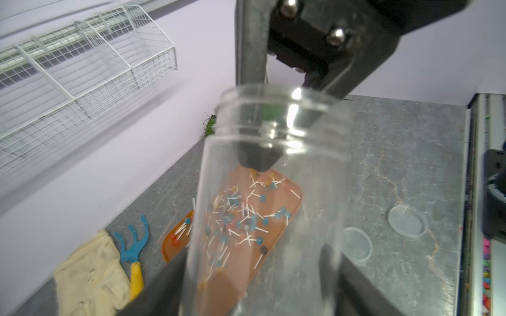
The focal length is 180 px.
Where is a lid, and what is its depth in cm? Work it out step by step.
Location: (408, 222)
Edges: (401, 234), (414, 207)
Size in pixels = sqrt((414 - 401)^2 + (234 - 207)^2) = 30 px
Physical size: about 5.8 cm
Depth = focal length * physical size / size in pixels = 180 * 5.8 / 30 = 34.8 cm
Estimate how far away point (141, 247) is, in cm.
42.4
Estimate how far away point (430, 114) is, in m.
0.48
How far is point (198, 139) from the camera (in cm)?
71.0
